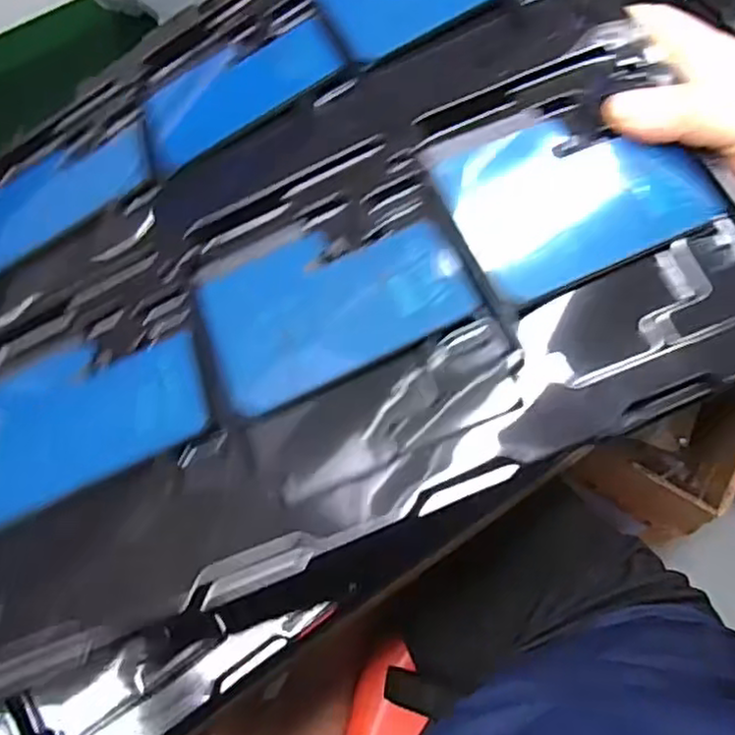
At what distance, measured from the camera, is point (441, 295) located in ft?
0.77

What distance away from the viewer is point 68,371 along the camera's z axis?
0.838 ft

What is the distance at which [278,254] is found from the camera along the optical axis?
255 mm

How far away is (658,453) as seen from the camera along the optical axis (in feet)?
3.34

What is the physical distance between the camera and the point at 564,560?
0.54 metres

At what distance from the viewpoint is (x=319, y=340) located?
0.24 m

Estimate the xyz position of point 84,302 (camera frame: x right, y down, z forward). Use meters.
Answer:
(-0.115, -0.028, 0.267)

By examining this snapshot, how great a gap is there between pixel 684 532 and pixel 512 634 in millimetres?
501

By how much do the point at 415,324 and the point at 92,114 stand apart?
0.22m

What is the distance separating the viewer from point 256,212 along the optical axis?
265 mm

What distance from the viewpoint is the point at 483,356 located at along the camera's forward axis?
0.23m

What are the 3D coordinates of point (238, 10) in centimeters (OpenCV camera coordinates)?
(-6.5, -18.0, 31.6)

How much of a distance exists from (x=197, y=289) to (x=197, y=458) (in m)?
0.07

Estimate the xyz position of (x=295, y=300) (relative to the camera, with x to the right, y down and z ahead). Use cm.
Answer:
(-2.7, -2.7, 24.4)

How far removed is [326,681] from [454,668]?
18.4 centimetres

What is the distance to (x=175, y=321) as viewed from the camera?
25.5 cm

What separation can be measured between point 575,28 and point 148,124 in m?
0.20

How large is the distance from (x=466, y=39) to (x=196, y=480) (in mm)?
207
